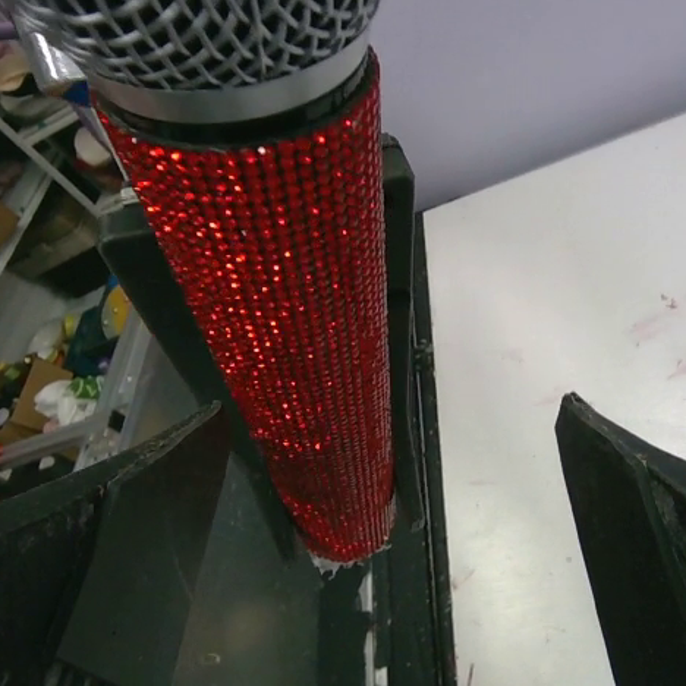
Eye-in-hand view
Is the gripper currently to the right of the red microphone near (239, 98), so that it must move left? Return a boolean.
True
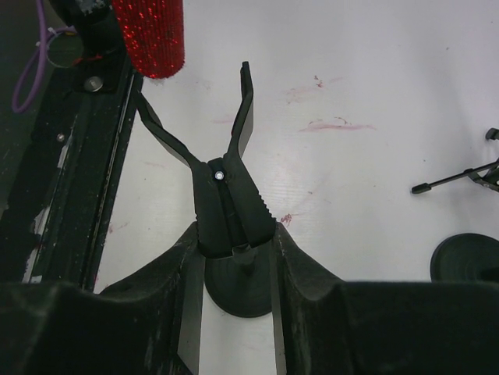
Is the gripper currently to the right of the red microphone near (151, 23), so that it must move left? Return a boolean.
True
